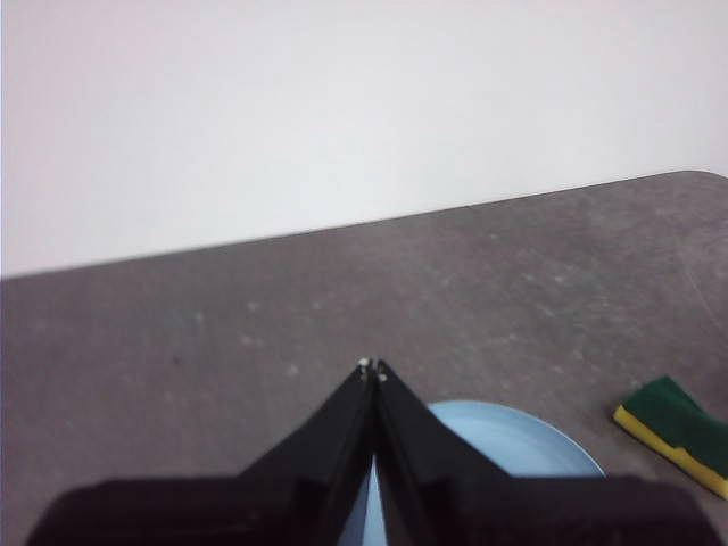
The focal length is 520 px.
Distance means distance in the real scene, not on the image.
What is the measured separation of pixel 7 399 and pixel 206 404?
0.201 m

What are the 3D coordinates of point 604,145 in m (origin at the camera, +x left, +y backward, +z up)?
(-0.426, -0.954, 0.237)

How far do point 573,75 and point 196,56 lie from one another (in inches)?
23.22

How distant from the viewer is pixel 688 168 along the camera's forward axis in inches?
41.75

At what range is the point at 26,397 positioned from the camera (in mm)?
519

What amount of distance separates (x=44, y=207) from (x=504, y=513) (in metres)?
0.782

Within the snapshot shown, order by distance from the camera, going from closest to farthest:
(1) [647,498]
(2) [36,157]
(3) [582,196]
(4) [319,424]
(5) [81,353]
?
(1) [647,498]
(4) [319,424]
(5) [81,353]
(2) [36,157]
(3) [582,196]

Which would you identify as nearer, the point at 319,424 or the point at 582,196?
the point at 319,424

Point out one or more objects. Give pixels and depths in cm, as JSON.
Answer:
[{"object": "cloth", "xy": [681, 424], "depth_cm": 43.4}, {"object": "plate", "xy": [512, 441], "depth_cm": 45.6}]

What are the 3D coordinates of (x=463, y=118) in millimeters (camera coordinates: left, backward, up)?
(-145, -828, 248)

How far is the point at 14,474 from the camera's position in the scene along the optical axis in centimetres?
43.8

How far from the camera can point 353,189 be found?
2.713 ft

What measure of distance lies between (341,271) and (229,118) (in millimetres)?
259

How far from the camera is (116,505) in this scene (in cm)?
5.4

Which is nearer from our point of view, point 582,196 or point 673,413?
point 673,413

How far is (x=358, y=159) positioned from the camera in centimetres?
80.3

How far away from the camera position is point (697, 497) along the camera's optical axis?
16.52 inches

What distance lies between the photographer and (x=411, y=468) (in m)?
0.081
